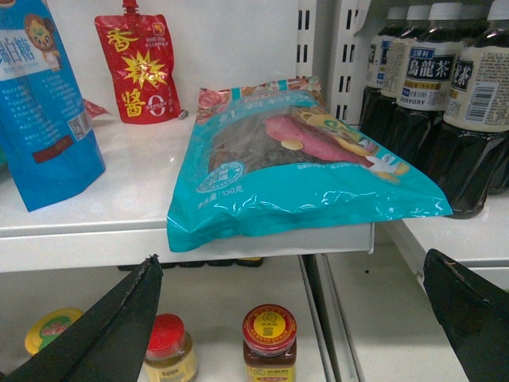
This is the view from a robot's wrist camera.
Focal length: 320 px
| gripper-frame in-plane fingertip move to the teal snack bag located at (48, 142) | Left by 18.8 cm and down by 2.5 cm |
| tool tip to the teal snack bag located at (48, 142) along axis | 18.1 cm |
